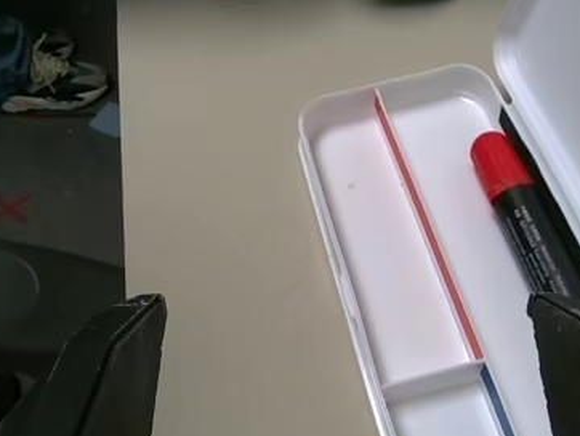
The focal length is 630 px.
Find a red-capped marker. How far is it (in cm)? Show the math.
Position in the image: (545, 263)
Edge pixels: (503, 232), (545, 212)
Size in pixels = √((545 − 503)² + (232 − 212)²) = 47 px
Real size ≈ 1.6 cm
Depth = focal length × real size ÷ size in pixels = 630 × 1.6 ÷ 47 = 21.4 cm
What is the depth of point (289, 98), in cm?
29.7
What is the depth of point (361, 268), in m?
0.243
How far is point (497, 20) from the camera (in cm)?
30.6
